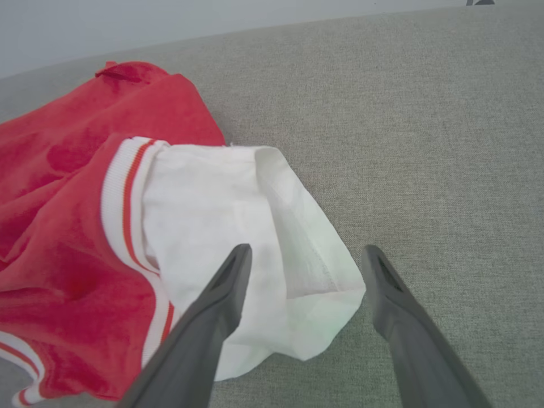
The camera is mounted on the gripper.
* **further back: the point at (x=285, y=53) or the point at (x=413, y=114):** The point at (x=285, y=53).
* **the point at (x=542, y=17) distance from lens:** 247 millimetres.
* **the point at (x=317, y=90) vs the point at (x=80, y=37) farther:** The point at (x=80, y=37).
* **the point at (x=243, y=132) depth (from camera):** 233 millimetres.
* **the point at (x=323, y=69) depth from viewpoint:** 255 millimetres.
